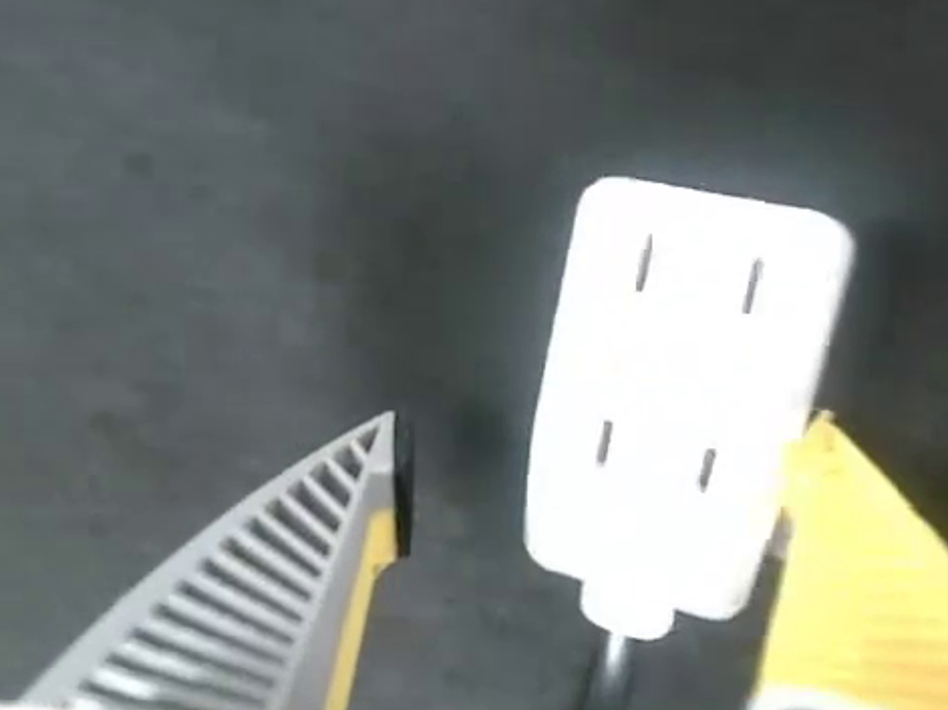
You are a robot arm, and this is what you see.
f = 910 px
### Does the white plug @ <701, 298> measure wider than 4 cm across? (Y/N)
N.

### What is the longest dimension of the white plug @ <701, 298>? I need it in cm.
Roughly 5.8 cm.

